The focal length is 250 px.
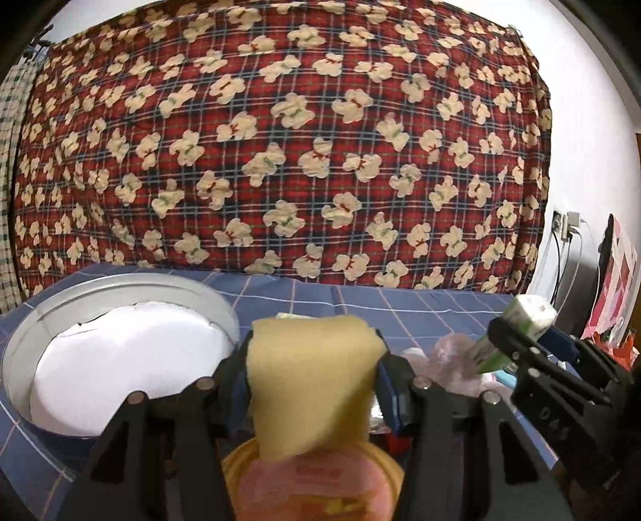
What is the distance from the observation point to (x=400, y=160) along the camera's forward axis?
0.43 meters

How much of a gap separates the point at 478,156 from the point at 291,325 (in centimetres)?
59.3

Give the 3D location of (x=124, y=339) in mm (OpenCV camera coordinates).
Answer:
(-231, 79, 226)

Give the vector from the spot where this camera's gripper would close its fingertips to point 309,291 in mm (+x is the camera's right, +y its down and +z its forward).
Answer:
(-7, -2, 323)

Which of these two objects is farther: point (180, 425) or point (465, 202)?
point (465, 202)

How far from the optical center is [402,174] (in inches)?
17.20

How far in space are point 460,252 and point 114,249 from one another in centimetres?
84.5

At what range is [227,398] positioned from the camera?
0.07m

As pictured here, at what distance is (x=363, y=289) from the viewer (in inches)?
19.39

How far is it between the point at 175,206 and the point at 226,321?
0.31 metres

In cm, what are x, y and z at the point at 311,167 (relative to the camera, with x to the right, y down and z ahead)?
(-0.5, -19.3, 41.6)

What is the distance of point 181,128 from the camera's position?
14.09 inches

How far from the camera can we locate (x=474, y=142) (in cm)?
42.1

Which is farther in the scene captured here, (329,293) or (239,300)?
(329,293)

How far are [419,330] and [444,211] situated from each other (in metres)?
0.29

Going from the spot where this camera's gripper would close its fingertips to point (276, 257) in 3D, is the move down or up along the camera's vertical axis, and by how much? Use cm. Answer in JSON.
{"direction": "up", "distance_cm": 6.9}

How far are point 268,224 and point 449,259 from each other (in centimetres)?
41.7

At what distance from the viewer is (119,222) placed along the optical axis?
1.367 feet

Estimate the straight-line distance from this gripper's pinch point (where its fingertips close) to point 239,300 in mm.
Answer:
287

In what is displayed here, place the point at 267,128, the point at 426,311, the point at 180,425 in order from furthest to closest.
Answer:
the point at 426,311 > the point at 267,128 > the point at 180,425

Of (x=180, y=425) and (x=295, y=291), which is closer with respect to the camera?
(x=180, y=425)

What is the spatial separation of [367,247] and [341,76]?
0.35 m

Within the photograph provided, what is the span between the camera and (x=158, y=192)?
40.0cm

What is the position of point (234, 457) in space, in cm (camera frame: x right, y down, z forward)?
(-4.4, 10.2, 10.3)

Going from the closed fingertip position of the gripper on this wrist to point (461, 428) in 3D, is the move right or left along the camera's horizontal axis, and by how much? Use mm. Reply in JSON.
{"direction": "right", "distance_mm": 51}

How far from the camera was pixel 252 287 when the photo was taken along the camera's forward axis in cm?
43.7

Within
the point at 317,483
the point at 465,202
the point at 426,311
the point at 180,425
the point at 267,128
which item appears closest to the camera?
the point at 180,425
